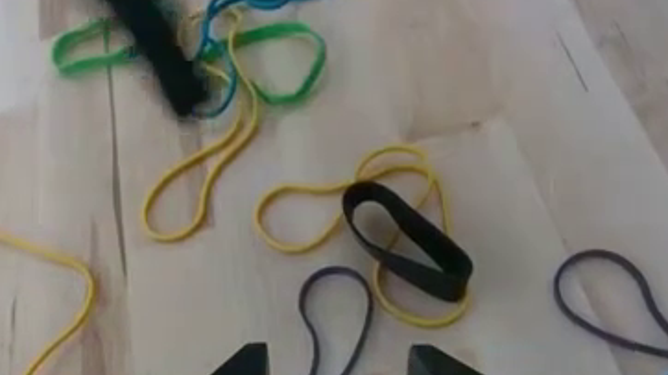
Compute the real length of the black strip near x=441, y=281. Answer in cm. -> 6.1 centimeters
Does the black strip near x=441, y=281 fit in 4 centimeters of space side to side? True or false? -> true
